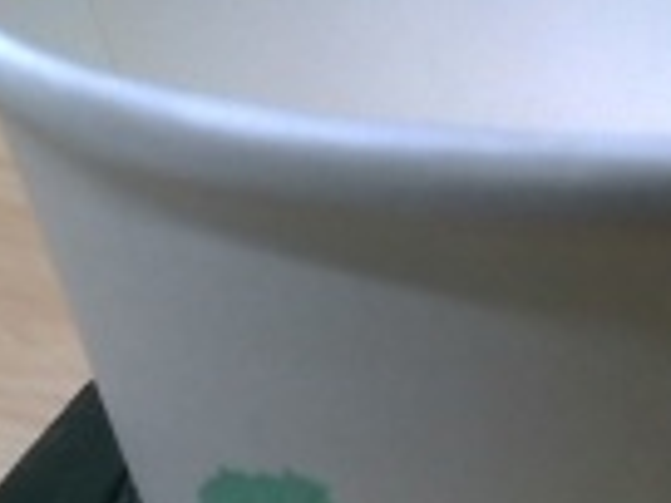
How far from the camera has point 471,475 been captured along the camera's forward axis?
0.046 meters

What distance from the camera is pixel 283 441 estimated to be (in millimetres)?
50

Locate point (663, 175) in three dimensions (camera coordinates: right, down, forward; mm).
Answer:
(11, -3, 35)

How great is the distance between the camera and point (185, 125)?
0.041 metres

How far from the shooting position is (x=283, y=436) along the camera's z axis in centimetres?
5.0

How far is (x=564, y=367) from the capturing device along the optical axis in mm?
41

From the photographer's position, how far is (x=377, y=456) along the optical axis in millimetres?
48

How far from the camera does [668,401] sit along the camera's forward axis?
42mm

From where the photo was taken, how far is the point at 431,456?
4.6 cm

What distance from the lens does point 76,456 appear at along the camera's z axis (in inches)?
3.20
